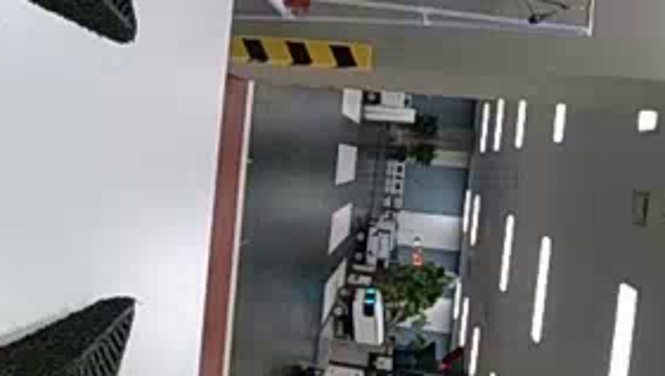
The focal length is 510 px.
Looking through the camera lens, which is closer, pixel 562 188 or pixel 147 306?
pixel 147 306

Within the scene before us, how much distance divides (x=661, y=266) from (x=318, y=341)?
14.211ft

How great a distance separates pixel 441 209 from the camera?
43.296ft

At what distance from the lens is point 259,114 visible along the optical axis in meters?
3.34

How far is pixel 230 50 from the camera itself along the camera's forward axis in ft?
7.15

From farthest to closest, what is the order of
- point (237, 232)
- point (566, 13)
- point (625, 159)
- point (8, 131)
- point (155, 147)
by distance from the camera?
1. point (625, 159)
2. point (237, 232)
3. point (566, 13)
4. point (155, 147)
5. point (8, 131)

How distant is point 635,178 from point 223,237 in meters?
3.14

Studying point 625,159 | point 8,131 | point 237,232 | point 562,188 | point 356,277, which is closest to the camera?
point 8,131

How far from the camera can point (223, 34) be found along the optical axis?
544 mm

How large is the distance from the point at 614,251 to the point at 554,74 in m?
2.87

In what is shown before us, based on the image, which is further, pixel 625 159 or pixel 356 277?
pixel 356 277

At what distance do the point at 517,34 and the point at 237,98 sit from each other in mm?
1597

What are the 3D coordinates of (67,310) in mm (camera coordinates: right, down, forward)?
(-180, 83, 351)

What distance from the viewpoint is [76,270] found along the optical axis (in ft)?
1.17

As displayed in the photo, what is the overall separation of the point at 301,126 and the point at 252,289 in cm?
162.3

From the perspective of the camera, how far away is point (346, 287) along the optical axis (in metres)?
8.68

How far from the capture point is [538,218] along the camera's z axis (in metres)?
6.87

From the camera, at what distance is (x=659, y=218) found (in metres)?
3.49

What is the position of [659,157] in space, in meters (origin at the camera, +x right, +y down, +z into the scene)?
(2.309, -0.218, 3.565)

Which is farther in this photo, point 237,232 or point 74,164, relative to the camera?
point 237,232

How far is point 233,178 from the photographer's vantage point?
117.83 inches

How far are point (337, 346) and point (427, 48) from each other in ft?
18.23

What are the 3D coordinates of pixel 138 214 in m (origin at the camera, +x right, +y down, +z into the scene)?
(-0.159, 0.021, 0.423)
